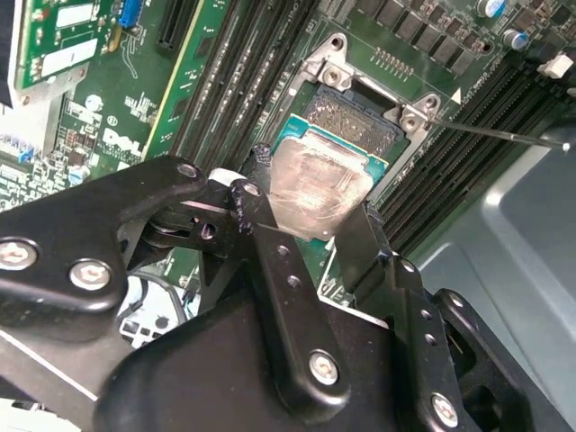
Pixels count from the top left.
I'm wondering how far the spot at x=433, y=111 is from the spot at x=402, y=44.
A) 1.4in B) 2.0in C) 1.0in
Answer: A
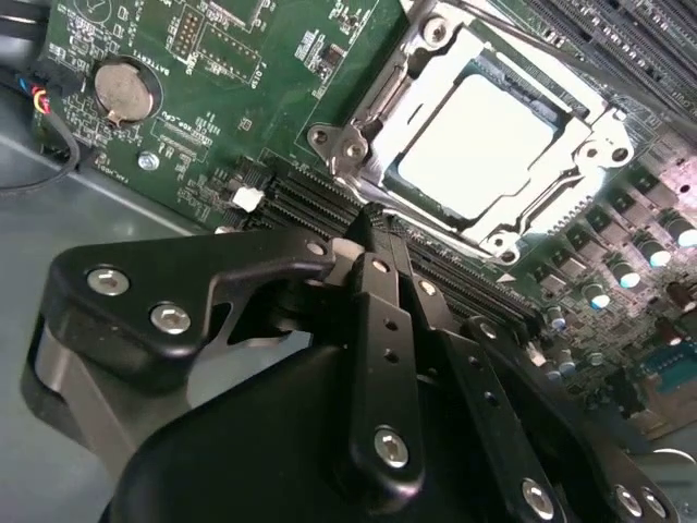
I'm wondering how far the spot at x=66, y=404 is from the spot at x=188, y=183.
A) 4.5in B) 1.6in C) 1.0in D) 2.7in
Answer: A
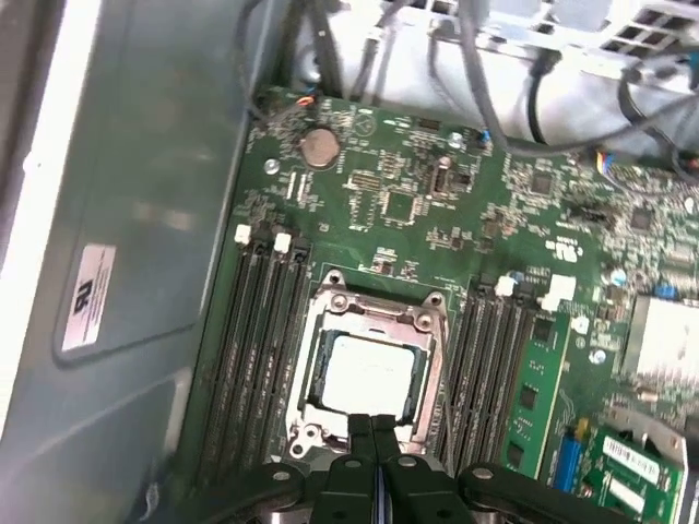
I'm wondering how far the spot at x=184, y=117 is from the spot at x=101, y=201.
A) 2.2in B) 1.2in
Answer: A
